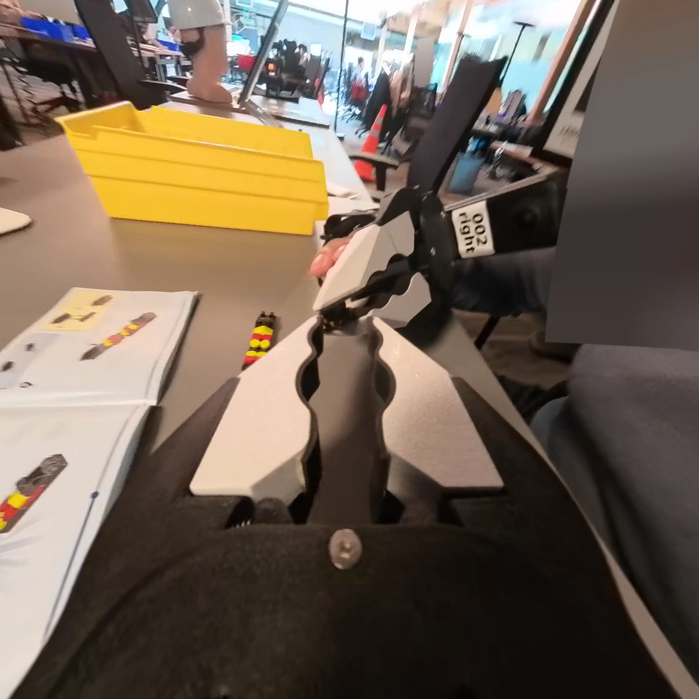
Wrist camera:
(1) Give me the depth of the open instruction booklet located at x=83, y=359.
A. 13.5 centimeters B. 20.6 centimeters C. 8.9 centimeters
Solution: B.
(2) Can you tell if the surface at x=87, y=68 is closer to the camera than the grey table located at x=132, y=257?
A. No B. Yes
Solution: A.
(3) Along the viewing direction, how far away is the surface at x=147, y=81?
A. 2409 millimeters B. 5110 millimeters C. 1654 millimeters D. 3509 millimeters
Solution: C.
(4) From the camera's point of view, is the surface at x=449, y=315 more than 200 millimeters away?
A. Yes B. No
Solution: A.
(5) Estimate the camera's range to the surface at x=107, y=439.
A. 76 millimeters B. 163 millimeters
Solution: B.
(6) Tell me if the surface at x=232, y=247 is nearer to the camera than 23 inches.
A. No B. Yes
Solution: B.
